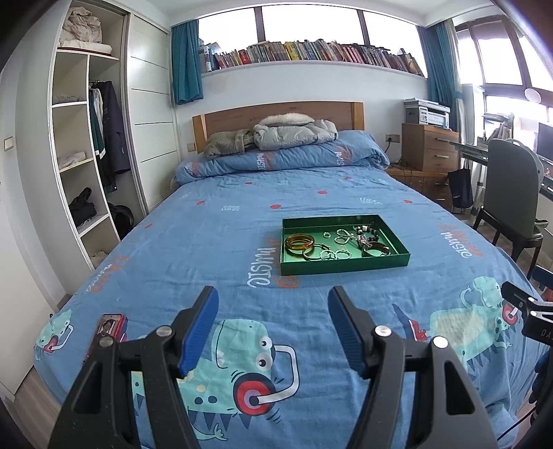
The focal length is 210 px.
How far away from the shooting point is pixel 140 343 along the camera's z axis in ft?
0.220

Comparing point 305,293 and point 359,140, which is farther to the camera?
point 359,140

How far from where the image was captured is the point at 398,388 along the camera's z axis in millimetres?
45

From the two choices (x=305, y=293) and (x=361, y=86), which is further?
(x=361, y=86)

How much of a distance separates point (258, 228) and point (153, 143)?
1413 millimetres

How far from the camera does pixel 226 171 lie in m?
1.406

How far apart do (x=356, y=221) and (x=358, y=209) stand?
14.9 centimetres

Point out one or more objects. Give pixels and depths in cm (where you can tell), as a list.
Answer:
- red flat case (108,328): 32.8 cm
- green tray (342,266): 42.8 cm
- wardrobe (86,155)
- dark bracelet (377,246)

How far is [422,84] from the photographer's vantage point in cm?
139.0

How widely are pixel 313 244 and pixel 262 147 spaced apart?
1047 mm

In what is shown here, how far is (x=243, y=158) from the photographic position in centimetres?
138.4

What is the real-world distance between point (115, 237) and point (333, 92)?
2112mm

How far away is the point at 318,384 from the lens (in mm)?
240

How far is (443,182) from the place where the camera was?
1.496 metres

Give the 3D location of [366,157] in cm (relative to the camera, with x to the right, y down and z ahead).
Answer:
(67.2, -54.6, 136.2)

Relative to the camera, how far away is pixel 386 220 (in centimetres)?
63.9

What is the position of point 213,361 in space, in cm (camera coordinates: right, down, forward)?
(-9.7, 20.6, 28.6)

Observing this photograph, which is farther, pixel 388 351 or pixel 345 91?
pixel 345 91
